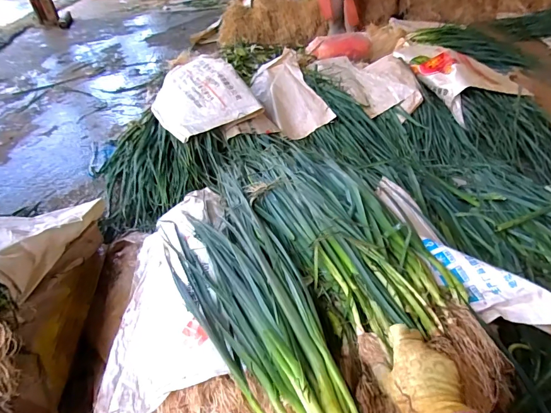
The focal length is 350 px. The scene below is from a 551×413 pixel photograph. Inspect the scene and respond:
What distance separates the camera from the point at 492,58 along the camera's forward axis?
6.518 ft

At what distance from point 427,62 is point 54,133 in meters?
1.847

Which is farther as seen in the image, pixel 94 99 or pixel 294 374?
pixel 94 99

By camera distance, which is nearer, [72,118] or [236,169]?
[236,169]

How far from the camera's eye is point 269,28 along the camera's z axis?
2677mm

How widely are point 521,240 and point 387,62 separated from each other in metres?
1.019

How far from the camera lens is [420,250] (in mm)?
677

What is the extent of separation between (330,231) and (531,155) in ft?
3.524

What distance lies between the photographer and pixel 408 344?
0.457 m

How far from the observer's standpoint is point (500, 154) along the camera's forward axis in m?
1.323

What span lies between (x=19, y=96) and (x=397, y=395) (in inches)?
110.30

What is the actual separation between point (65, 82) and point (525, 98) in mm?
2671

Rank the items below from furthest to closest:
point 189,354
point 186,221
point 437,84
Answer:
point 437,84
point 186,221
point 189,354

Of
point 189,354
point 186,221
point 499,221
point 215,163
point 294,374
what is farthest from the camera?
point 215,163

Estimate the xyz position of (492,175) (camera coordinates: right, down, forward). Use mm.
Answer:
(692, -99, 1130)

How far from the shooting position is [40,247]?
0.728 meters

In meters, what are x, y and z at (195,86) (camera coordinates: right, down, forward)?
(-0.286, -0.430, 1.270)

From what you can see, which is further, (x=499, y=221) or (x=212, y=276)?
(x=499, y=221)

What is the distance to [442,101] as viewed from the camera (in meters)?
1.449

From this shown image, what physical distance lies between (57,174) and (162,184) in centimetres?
69.1

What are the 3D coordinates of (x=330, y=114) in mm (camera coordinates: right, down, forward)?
(203, -339, 1302)

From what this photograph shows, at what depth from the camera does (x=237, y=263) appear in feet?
2.186

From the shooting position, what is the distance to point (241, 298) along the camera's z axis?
597 millimetres
